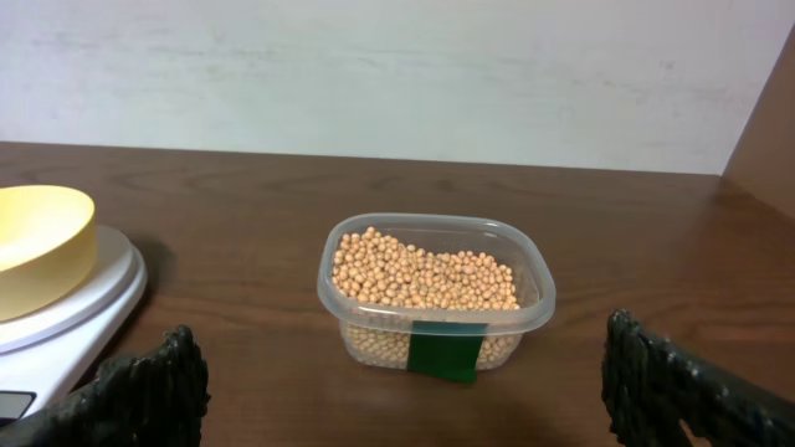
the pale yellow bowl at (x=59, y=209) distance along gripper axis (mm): 213
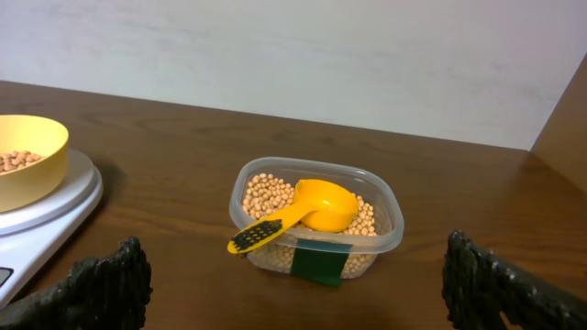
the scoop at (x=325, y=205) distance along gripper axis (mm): 170
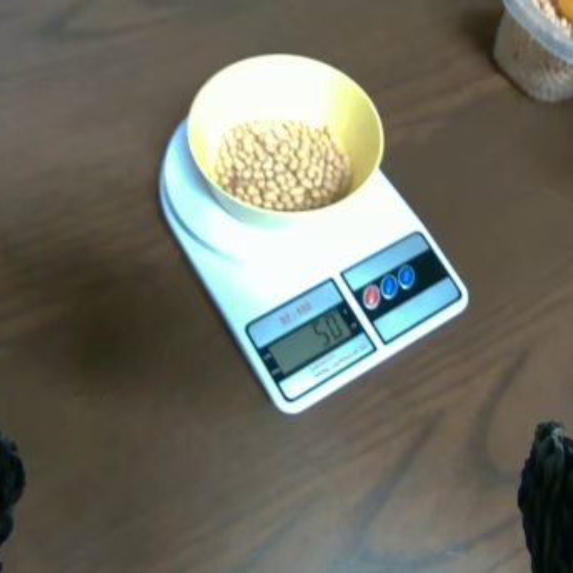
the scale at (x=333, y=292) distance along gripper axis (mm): 241
